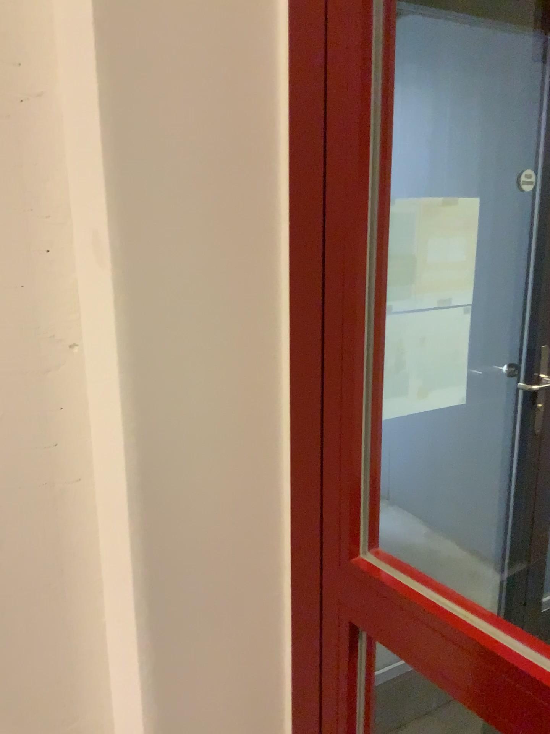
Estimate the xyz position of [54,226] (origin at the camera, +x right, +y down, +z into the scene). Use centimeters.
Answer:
(-27, -16, 75)

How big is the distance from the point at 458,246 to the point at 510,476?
760mm

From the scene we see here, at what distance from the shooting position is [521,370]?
1.41m

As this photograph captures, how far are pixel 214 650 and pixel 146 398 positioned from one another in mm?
414

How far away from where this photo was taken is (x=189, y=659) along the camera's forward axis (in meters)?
0.87

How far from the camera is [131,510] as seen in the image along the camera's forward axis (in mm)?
770

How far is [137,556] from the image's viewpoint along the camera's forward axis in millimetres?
784

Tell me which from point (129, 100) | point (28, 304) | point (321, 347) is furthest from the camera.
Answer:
point (321, 347)

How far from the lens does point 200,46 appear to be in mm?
717

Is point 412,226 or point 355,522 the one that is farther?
point 412,226

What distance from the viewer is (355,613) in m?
0.82

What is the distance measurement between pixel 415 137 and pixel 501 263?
5.84ft

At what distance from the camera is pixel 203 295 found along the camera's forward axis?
78cm

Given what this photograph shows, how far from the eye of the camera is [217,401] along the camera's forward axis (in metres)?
0.82

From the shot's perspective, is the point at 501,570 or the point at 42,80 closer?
the point at 42,80

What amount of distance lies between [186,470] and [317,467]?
185 millimetres

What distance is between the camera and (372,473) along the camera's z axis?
0.84 meters

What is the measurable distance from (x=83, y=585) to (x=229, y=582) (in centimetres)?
21

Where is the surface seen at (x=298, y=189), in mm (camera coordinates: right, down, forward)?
(32, -224, 802)

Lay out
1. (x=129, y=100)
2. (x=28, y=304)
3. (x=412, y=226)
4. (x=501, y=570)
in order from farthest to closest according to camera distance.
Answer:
(x=501, y=570), (x=412, y=226), (x=28, y=304), (x=129, y=100)

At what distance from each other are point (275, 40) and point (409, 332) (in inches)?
41.6

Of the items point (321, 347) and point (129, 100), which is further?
point (321, 347)

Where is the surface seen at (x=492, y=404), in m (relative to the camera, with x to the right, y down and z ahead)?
(0.51, 0.11, 1.42)
